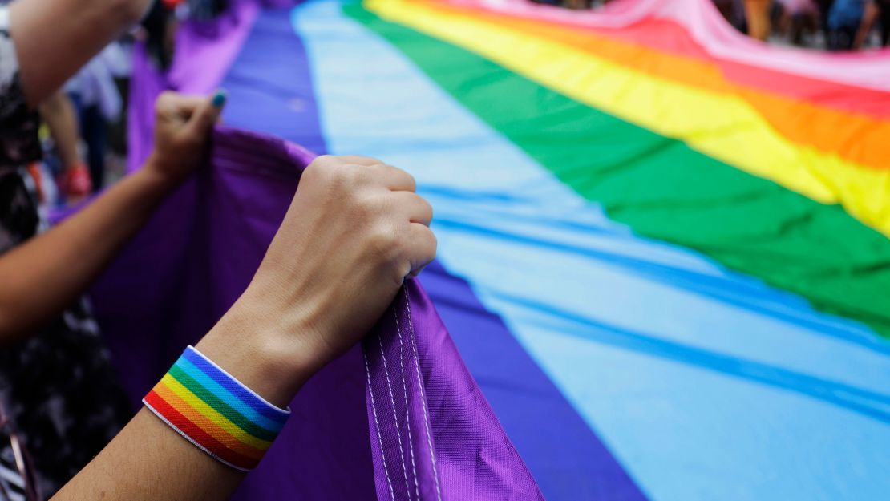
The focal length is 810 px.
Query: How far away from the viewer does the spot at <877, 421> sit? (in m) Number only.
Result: 0.535
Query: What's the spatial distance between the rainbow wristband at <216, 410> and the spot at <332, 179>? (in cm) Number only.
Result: 12.9
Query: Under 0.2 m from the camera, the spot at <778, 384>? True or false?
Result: False
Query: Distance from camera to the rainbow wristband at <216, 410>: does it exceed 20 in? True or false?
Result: False
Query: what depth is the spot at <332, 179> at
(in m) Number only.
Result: 0.421
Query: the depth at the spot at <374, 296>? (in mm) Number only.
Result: 406
